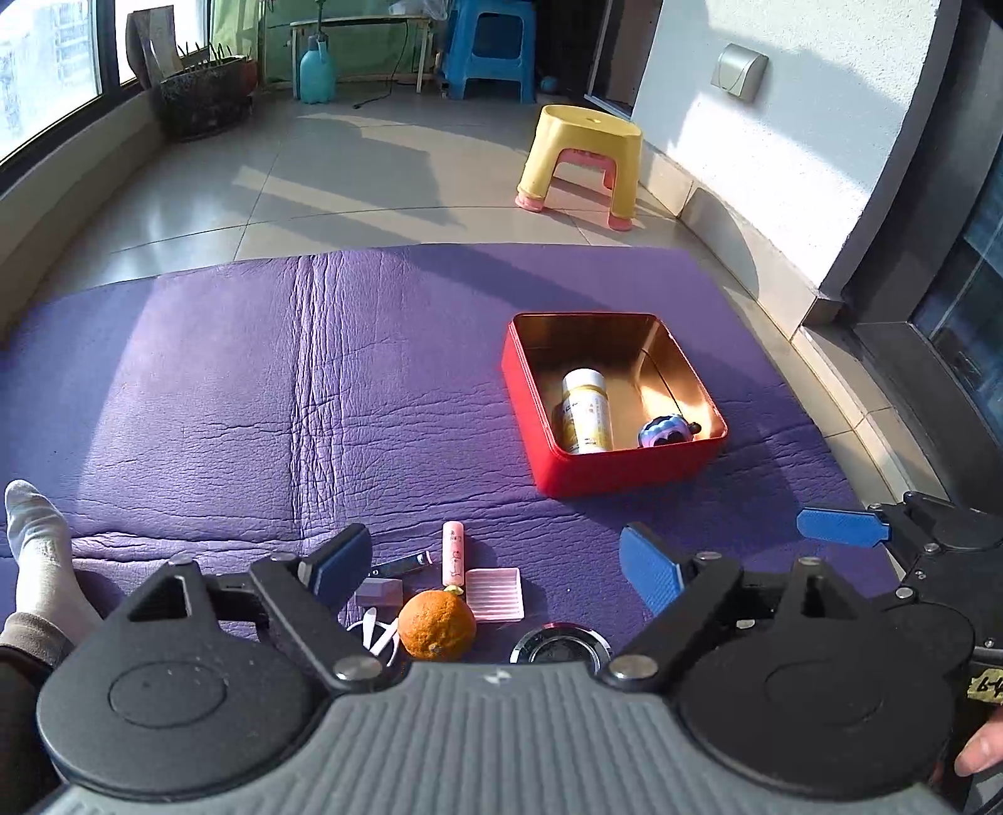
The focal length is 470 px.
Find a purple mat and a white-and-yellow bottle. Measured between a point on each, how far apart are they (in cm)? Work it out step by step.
Purple mat: pixel (251, 389), depth ≈ 45.5 cm
White-and-yellow bottle: pixel (587, 411), depth ≈ 41.8 cm
Difference across the image ≈ 34.6 cm
Depth difference = 45.5 - 41.8 = 3.7 cm
Distance = sqrt(difference across the image^2 + depth difference^2) = sqrt(34.6^2 + 3.7^2) = 34.8 cm
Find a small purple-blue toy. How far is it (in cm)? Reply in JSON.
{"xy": [666, 433], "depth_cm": 40.8}
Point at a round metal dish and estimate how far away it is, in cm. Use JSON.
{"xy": [558, 646], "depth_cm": 30.4}
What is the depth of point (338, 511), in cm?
38.2
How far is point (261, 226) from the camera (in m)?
0.71
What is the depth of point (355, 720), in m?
0.05
